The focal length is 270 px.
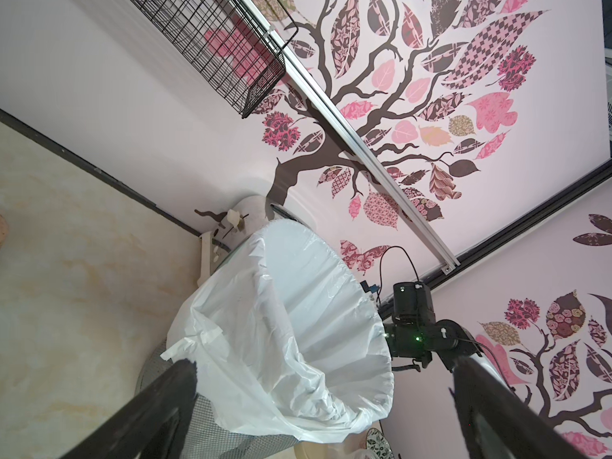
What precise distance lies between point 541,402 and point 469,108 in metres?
0.698

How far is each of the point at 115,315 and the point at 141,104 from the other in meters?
0.348

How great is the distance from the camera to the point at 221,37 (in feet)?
1.477

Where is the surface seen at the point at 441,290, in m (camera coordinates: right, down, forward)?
(0.489, 0.206, 0.950)

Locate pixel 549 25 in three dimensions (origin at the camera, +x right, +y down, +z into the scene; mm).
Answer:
(505, -397, 516)

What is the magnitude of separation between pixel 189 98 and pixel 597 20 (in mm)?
852

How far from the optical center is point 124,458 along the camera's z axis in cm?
6.4

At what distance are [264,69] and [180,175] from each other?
11.20 inches

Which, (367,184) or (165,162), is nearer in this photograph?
(165,162)

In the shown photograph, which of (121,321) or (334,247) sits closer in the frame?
(121,321)

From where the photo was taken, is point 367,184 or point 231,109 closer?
point 231,109

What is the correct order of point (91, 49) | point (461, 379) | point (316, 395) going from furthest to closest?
point (91, 49)
point (316, 395)
point (461, 379)

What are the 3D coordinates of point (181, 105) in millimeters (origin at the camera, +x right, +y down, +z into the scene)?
(-236, -222, 524)

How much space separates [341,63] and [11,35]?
0.521m

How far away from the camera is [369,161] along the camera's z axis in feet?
2.047

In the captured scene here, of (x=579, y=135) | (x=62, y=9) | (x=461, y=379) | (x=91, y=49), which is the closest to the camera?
(x=461, y=379)

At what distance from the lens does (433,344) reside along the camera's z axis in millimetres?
450

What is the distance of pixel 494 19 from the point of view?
1.645 feet

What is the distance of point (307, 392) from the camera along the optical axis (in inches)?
9.34

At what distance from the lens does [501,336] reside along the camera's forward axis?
29.86 inches

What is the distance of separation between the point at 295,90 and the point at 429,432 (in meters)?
0.935

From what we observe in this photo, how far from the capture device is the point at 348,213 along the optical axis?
767 mm

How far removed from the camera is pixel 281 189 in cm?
68.7
